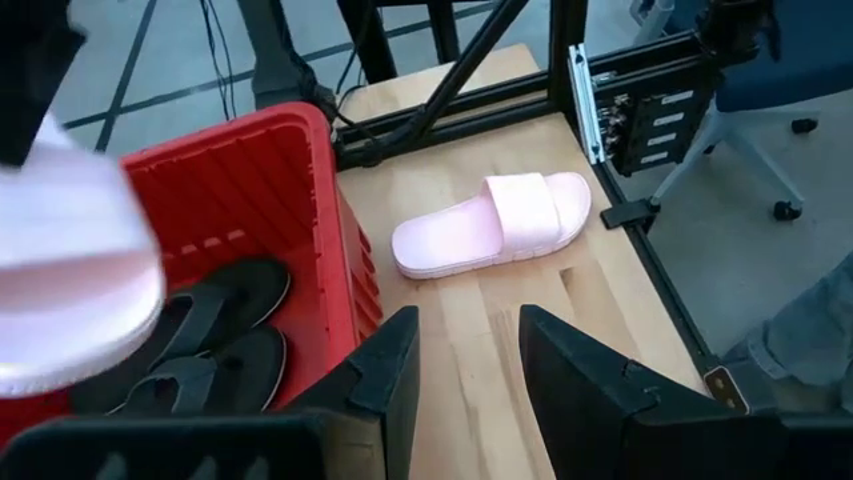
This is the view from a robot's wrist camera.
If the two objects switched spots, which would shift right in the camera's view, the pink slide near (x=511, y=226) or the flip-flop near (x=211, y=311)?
the flip-flop
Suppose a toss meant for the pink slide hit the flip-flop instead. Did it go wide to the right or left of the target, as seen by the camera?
left
